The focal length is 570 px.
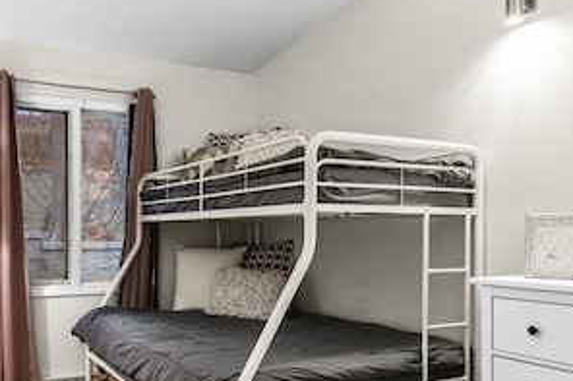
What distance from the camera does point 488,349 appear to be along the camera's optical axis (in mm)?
2208

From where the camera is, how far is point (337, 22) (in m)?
3.67

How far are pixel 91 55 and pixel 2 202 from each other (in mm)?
1167

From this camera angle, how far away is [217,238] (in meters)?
4.09

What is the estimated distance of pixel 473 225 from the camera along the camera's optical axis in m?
2.82

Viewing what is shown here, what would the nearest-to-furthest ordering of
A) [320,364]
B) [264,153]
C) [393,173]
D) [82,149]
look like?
[320,364] < [393,173] < [264,153] < [82,149]

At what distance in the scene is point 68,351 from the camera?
11.3ft

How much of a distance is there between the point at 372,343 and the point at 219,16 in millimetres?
2122

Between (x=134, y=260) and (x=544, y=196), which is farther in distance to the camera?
(x=134, y=260)

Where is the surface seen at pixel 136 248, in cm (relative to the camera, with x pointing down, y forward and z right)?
(39, 363, -100)

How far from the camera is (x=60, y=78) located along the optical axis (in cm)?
354

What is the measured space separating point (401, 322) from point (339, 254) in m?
0.60

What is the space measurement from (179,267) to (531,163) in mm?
2162

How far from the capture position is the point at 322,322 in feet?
10.8

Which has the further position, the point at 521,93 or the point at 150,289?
the point at 150,289

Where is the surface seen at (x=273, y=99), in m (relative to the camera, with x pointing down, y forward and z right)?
(-0.65, 4.24, -0.12)

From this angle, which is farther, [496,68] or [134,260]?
[134,260]

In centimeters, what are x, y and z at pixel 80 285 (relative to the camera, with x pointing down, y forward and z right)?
(64, 358, -138)

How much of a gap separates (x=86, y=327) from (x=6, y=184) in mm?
992

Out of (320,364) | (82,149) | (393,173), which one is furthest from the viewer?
(82,149)

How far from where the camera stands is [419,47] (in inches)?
124

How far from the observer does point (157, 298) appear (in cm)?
382

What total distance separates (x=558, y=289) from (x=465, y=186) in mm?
855
